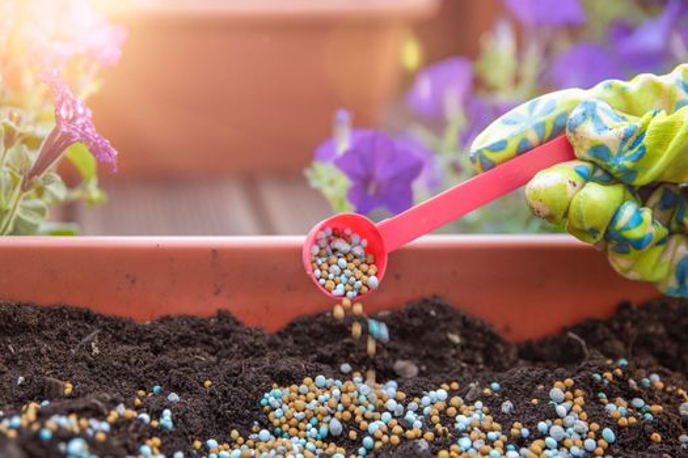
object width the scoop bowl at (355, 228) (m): 0.034
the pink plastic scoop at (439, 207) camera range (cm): 60.0
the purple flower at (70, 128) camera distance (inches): 23.5
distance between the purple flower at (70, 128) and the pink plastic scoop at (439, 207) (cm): 15.5
